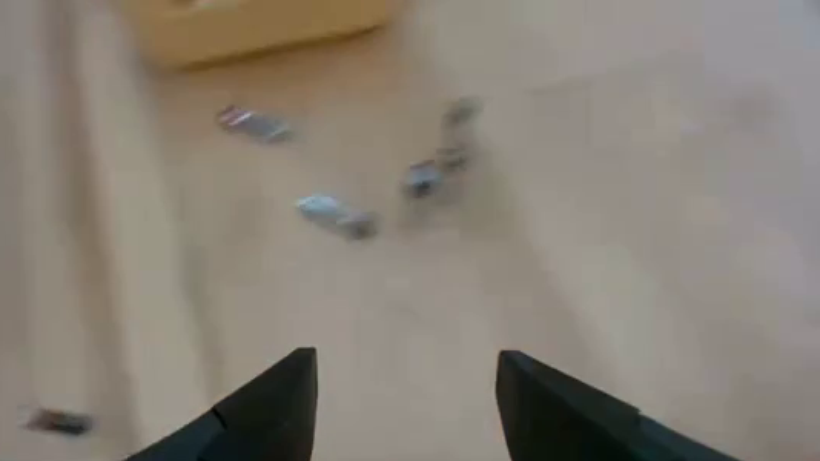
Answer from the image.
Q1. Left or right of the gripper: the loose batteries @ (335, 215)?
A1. Left!

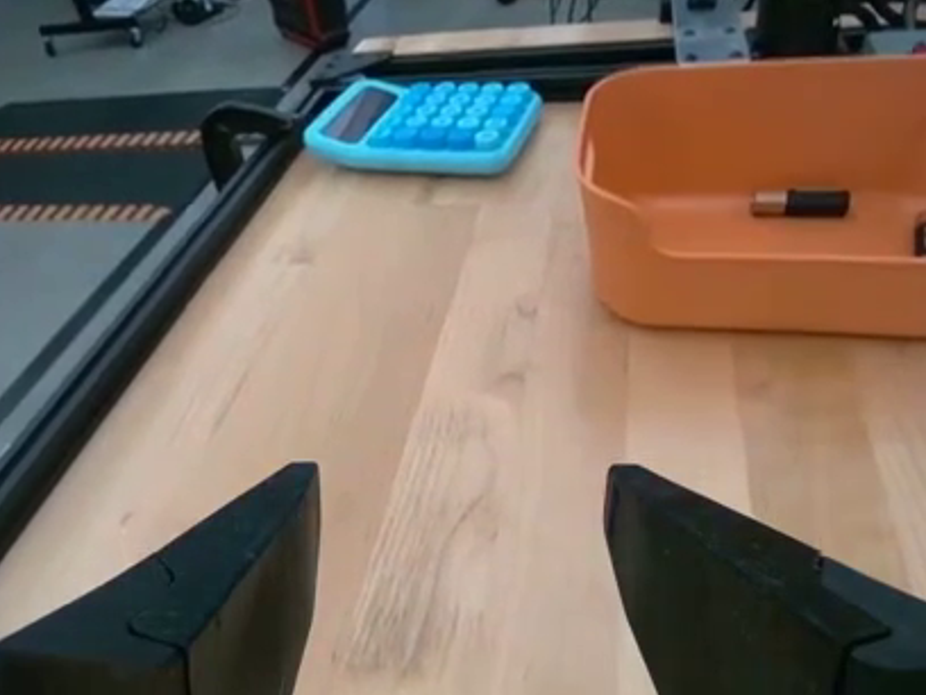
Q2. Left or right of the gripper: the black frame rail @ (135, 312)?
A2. Left!

